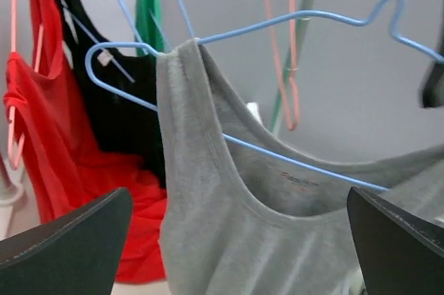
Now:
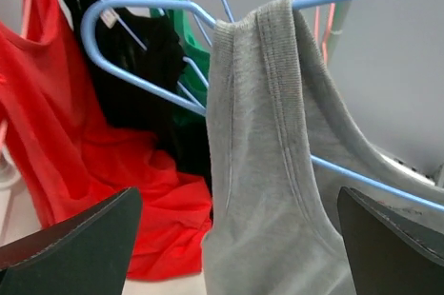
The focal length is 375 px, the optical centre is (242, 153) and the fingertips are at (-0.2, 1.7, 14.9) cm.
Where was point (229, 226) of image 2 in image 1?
[178, 201]
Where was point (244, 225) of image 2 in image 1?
[189, 197]
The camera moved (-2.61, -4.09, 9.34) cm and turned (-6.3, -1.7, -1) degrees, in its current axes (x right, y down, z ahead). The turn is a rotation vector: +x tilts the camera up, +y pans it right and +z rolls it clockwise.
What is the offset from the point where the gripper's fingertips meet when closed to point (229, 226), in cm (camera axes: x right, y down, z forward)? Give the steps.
Same point in image 1: (178, 201)
Lens distortion: small
Without the rotation = (178, 201) rotated by (6.3, 1.7, 1) degrees = (189, 158)
Disparity in y = 158 - 226 = -68 px
Pixels from centre = 158 - 153 = 5 px
Depth = (focal length × move down - pixels from centre × move ahead) / disparity = (375 × (-4.09) - 5 × 9.34) / (-68) = (-1533.75 - 46.7) / (-68) = -1580.45 / (-68) = 23.2 cm
Right of the camera = (x - centre x) × depth / focal length = (229 - 242) × 23.2 / 375 = -0.8 cm
Down from the camera = (y - centre y) × depth / focal length = (226 - 153) × 23.2 / 375 = 4.5 cm
Offset = (right, down, depth) - fingertips = (-0.8, 4.5, 23.2) - (-0.2, 1.7, 14.9) = (-0.6, 2.8, 8.3) cm
If I closed now, would that point be between the fingertips? no
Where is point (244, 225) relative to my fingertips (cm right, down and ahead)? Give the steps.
Same point in image 1: (189, 197)
Lens distortion: small
Without the rotation = (189, 197) rotated by (6.3, 1.7, 1) degrees = (200, 155)
Disparity in y = 155 - 225 = -70 px
Pixels from centre = 155 - 153 = 2 px
Depth = (focal length × move down - pixels from centre × move ahead) / disparity = (375 × (-4.09) - 2 × 9.34) / (-70) = (-1533.75 - 18.68) / (-70) = -1552.43 / (-70) = 22.2 cm
Right of the camera = (x - centre x) × depth / focal length = (244 - 242) × 22.2 / 375 = 0.1 cm
Down from the camera = (y - centre y) × depth / focal length = (225 - 153) × 22.2 / 375 = 4.3 cm
Offset = (right, down, depth) - fingertips = (0.1, 4.3, 22.2) - (-0.2, 1.7, 14.9) = (0.3, 2.6, 7.3) cm
If I closed now, would that point be between the fingertips? no
